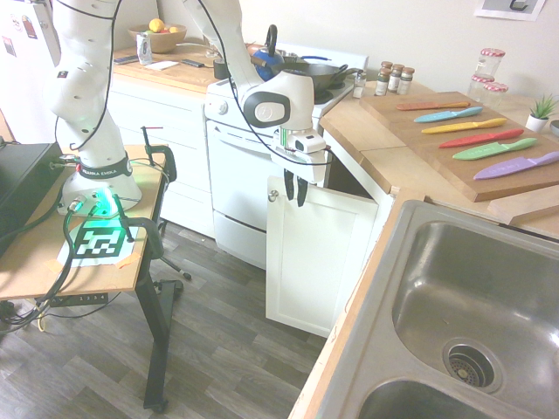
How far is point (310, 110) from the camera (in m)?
0.82
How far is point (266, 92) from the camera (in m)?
0.78
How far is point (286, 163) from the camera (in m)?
0.93
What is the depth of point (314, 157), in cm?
82.9
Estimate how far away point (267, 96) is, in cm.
77.4
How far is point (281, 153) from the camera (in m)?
0.94
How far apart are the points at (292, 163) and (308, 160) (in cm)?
8.6
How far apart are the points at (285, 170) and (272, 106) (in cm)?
22.2
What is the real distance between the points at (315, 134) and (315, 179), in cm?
11.2
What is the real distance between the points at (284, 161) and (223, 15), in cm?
38.1
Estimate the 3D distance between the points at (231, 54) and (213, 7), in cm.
15.6
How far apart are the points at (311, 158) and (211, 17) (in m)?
0.36
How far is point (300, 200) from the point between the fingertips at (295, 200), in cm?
3.3
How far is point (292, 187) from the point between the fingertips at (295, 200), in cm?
3.9
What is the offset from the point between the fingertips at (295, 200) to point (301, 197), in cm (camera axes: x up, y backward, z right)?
0.6, 3.5, 1.5
